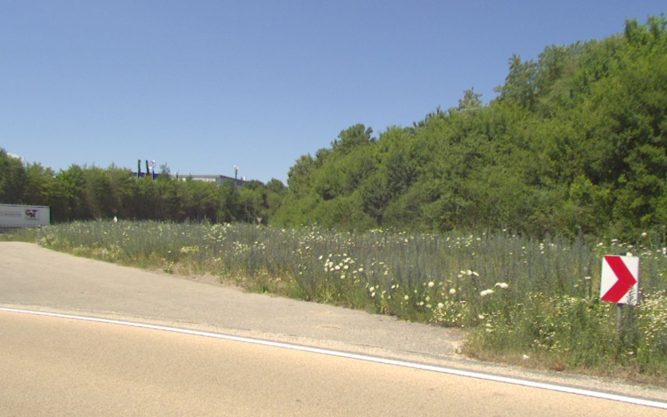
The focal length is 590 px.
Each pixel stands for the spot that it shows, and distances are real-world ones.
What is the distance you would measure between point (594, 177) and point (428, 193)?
42.1ft

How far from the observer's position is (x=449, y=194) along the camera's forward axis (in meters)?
40.7

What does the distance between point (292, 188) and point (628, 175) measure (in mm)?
50364

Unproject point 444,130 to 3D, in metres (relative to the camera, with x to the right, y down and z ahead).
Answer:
(9.85, -6.75, 53.16)

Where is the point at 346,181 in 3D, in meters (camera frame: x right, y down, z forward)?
(1.35, -2.66, 59.20)

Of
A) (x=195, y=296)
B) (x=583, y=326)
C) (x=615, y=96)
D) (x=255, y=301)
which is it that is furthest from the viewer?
(x=615, y=96)

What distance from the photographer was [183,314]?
9931mm

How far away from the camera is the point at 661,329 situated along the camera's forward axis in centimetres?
598

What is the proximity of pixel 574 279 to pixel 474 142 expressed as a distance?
123ft

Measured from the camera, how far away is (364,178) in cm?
5830

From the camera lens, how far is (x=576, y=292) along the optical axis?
26.5 ft

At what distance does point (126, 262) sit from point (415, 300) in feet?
47.8

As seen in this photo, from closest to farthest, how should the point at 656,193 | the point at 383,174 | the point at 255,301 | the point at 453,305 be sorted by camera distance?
the point at 453,305 → the point at 255,301 → the point at 656,193 → the point at 383,174

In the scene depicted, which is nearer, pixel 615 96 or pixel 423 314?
pixel 423 314

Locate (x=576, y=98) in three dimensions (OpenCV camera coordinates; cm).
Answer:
(1506, -661, 3713)

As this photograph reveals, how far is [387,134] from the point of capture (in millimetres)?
64311

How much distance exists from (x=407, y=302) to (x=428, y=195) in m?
34.4

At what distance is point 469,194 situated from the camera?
1599 inches

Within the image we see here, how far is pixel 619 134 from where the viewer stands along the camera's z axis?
30508 millimetres

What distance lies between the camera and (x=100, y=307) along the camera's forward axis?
1081 centimetres

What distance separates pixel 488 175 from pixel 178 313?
3359 cm

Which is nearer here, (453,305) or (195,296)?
(453,305)

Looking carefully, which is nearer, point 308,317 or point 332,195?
point 308,317
